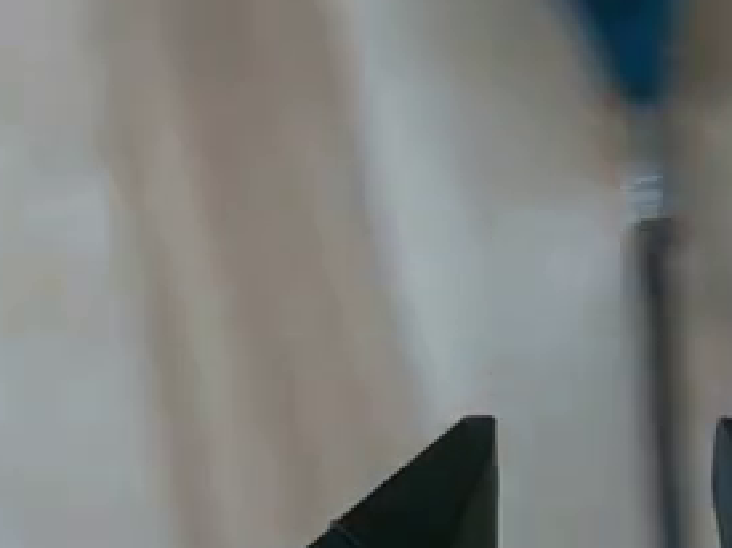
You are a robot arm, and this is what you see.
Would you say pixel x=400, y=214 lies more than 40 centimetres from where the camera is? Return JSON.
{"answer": false}
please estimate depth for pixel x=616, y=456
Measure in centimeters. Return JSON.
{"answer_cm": 14.8}
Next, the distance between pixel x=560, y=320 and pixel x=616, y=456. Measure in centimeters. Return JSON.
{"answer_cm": 2.7}
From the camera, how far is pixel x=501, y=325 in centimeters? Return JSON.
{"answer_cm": 15.8}
